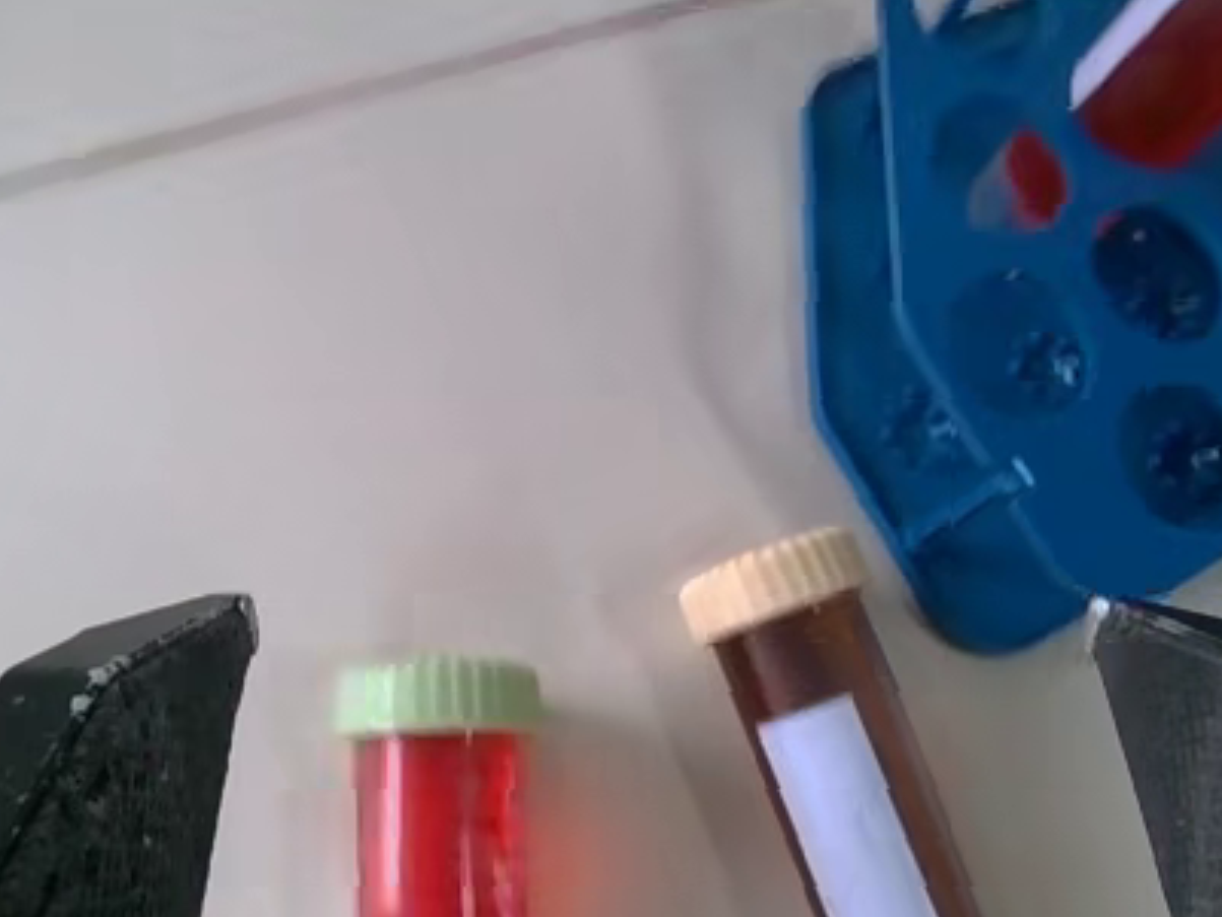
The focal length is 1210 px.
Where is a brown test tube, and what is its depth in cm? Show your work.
Position in the image: (781, 613)
Opposite edges: (795, 860), (939, 810)
Apparent span = √((939 - 795)² + (860 - 810)²) = 152 px
Actual span ≈ 2.6 cm
Depth = focal length · actual span / apparent span = 1210 · 2.6 / 152 = 20.7 cm
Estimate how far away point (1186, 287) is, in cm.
22.6
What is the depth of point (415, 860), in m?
0.191
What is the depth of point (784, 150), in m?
0.276
